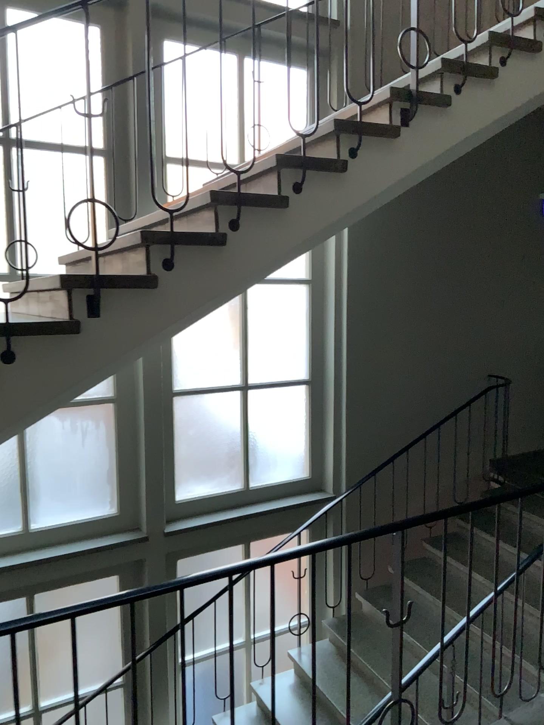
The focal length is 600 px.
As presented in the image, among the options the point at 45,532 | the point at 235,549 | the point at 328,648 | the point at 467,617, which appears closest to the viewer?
the point at 467,617

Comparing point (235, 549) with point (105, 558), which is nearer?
point (105, 558)

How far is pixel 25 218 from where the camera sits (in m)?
3.66

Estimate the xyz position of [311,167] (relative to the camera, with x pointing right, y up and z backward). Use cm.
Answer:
(18, 81, -261)

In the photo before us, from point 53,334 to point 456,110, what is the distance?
7.15 ft

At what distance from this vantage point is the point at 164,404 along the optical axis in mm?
4266

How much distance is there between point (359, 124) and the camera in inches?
109

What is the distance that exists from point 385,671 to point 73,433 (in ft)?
8.76

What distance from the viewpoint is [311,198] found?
2.62 metres

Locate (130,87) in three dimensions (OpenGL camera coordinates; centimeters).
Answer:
(-94, 178, -402)

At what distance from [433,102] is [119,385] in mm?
2698

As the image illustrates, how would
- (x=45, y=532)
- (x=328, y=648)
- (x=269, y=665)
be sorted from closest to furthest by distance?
(x=269, y=665) → (x=45, y=532) → (x=328, y=648)

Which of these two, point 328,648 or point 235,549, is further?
point 235,549

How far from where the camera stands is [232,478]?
4.88 m

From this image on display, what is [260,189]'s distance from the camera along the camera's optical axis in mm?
2490

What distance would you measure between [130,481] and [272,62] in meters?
3.33

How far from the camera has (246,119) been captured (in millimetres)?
4645

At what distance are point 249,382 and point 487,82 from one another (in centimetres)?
273

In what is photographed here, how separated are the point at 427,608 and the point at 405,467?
3.78ft

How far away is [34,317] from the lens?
211 cm

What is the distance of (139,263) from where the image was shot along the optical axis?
7.51 feet

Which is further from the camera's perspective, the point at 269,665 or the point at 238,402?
the point at 238,402

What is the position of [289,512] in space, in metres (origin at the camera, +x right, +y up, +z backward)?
(0.15, -1.28, -4.90)
